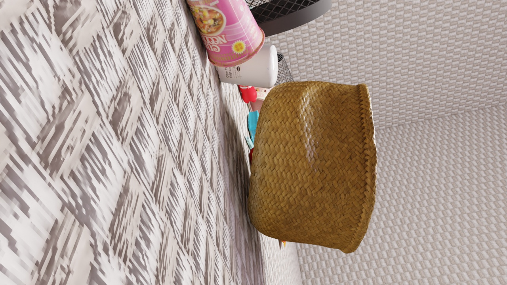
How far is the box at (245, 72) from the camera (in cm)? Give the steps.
Endpoints: (219, 79), (277, 54)
Real span ~ 11.9 cm
Span in pixels = sqrt((277 - 219)**2 + (79 - 54)**2) = 63 px
Focal length ~ 360 px
Distance = focal length * real span / span in pixels = 360 * 11.9 / 63 = 68.0 cm
